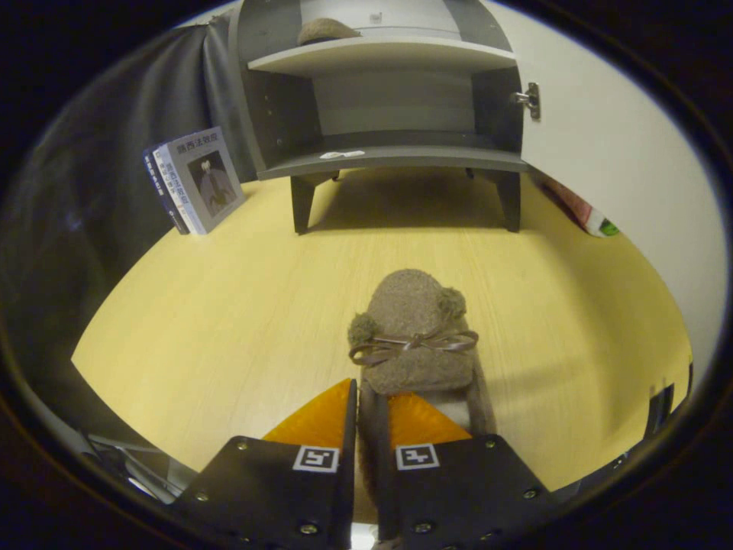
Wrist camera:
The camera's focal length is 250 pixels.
<question>quick q: the surface at x=519, y=333 farther from cam than the surface at x=271, y=413? True or false?</question>
<answer>True</answer>
<question>quick q: the surface at x=217, y=412 farther from cam than the surface at x=363, y=244? True or false?</question>
<answer>False</answer>
<question>quick q: the surface at x=279, y=114 farther from cam than the surface at x=538, y=441? True or false?</question>
<answer>True</answer>
<question>Depth of the surface at x=424, y=211 from the viewer? (in centimetres)</question>
<answer>38.3cm</answer>
<question>Determine the distance from the surface at x=271, y=413 to the surface at x=279, y=114. (in centimetres)</question>
<answer>43.2cm</answer>
